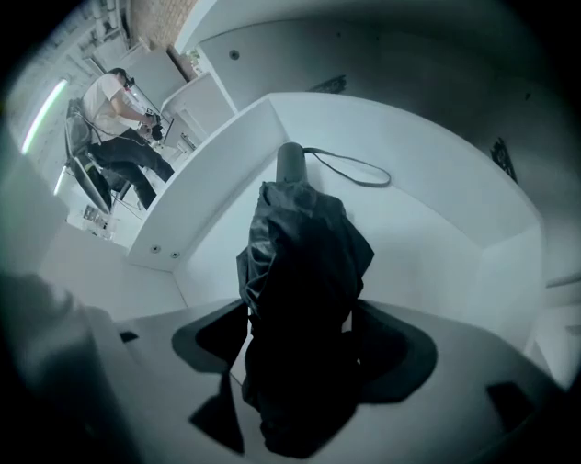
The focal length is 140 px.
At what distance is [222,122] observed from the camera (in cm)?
54.9

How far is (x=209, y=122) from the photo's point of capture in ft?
1.652

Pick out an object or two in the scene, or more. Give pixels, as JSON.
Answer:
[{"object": "umbrella", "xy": [304, 265]}]

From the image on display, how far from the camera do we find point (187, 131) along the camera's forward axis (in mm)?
926

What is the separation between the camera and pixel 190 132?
3.066 feet
